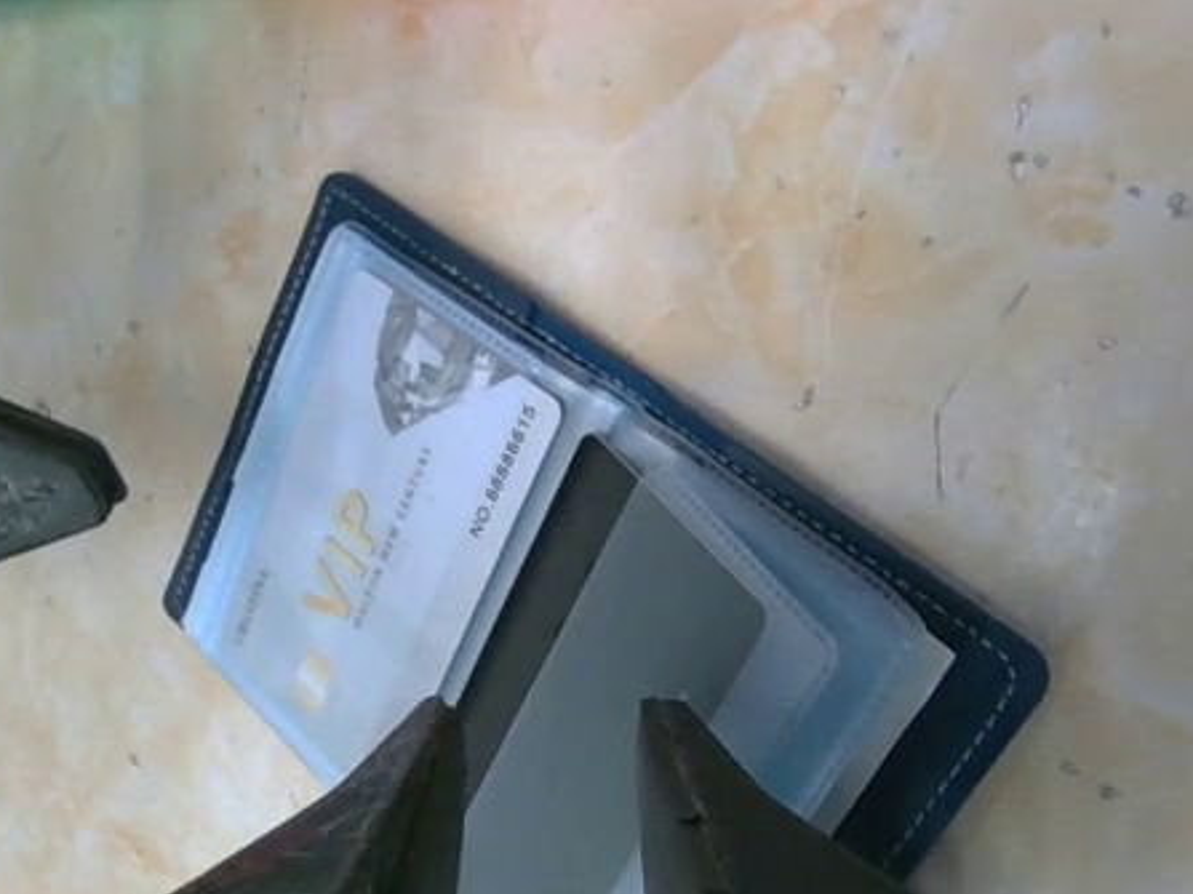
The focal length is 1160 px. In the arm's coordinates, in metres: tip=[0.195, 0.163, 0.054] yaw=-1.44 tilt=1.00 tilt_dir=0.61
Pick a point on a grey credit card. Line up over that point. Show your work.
Grey credit card: at (636, 620)
Spot straight below the gripper: (718, 683)
Offset right in the picture ≈ -0.008 m
Offset up in the picture ≈ 0.010 m
Picture right, in the arm's axes = (cos(yaw), sin(yaw)) = (cos(-1.44), sin(-1.44)) = (0.130, -0.991)
Picture up, in the arm's axes = (-sin(yaw), cos(yaw)) = (0.991, 0.130)
Move = offset right × picture right + offset up × picture up = -0.008 × (0.130, -0.991) + 0.010 × (0.991, 0.130) = (0.009, 0.009) m
Target = tip + move = (0.195, 0.163) + (0.009, 0.009) = (0.204, 0.172) m
Distance to move = √(0.009² + 0.009²) = 0.013 m
Already lined up (within 0.02 m)? 0.013 < 0.02, so yes
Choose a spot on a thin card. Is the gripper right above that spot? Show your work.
Thin card: at (423, 425)
Spot straight below the gripper: (718, 683)
Offset right in the picture ≈ -0.052 m
Offset up in the picture ≈ 0.042 m
Picture right, in the arm's axes = (cos(yaw), sin(yaw)) = (cos(-1.44), sin(-1.44)) = (0.130, -0.991)
Picture up, in the arm's axes = (-sin(yaw), cos(yaw)) = (0.991, 0.130)
Move = offset right × picture right + offset up × picture up = -0.052 × (0.130, -0.991) + 0.042 × (0.991, 0.130) = (0.035, 0.057) m
Target = tip + move = (0.195, 0.163) + (0.035, 0.057) = (0.230, 0.220) m
Distance to move = √(0.035² + 0.057²) = 0.067 m
Lined up (within 0.02 m)? 0.067 ≥ 0.02, so no
